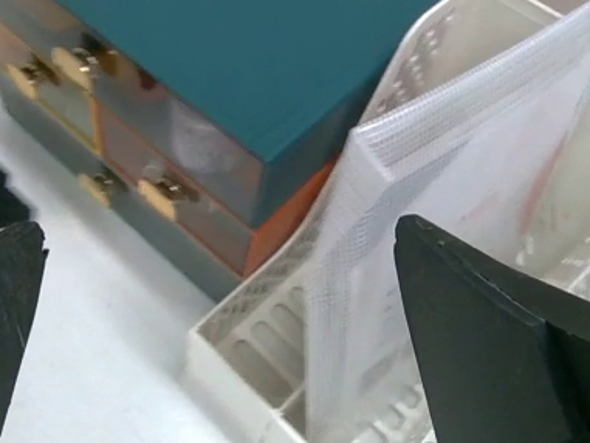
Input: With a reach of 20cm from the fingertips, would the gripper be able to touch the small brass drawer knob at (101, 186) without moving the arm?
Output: No
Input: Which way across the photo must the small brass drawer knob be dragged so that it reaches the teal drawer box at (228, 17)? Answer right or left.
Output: right
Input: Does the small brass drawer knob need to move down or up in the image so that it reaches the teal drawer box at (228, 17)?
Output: up
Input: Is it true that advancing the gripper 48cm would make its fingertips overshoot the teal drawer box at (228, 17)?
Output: Yes
